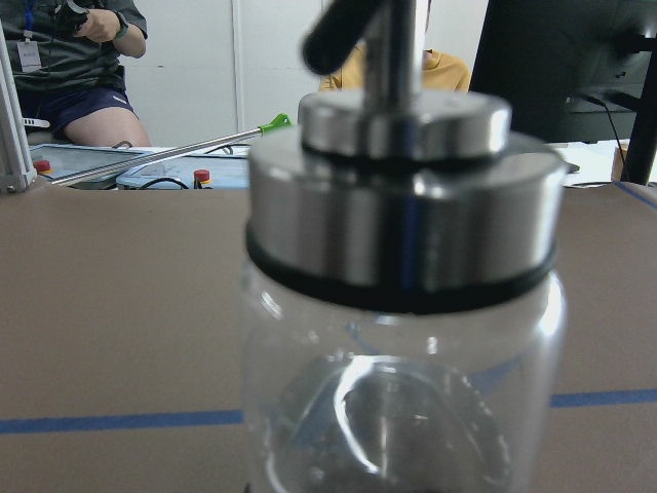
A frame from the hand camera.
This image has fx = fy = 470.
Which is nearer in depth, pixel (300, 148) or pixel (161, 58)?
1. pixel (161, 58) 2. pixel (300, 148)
2
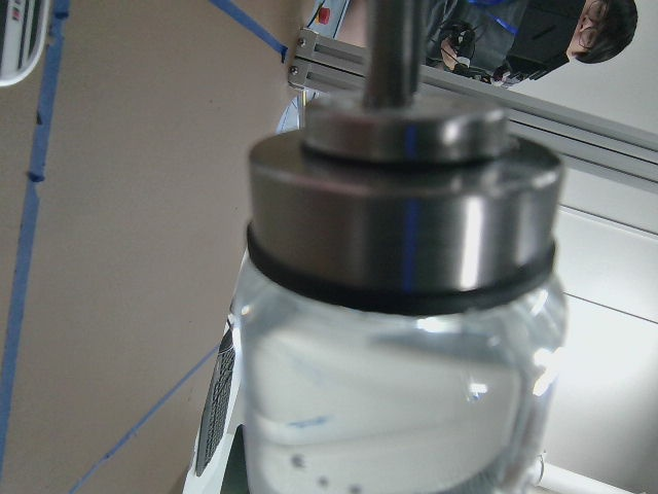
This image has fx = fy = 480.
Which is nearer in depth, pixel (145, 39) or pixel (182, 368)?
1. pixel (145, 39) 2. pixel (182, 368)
1
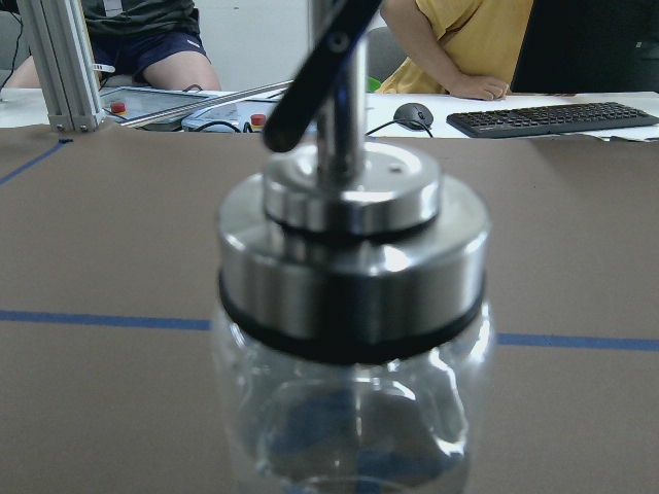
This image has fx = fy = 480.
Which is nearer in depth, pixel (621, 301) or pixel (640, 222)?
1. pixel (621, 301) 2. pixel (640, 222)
1
